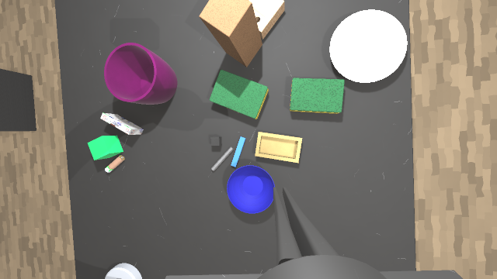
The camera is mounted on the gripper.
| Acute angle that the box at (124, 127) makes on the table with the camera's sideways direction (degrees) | 27 |
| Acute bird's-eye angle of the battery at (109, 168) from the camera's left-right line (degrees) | 38 |
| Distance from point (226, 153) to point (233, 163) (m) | 0.026 |
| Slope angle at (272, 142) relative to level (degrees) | 0 |
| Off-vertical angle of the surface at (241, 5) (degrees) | 90 |
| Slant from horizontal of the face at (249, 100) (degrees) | 0 |
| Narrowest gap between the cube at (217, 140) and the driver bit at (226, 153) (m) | 0.016 |
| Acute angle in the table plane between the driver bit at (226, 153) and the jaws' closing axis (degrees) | 47 |
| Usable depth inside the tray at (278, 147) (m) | 0.010 |
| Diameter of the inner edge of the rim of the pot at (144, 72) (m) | 0.099 |
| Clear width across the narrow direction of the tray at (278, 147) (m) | 0.036 |
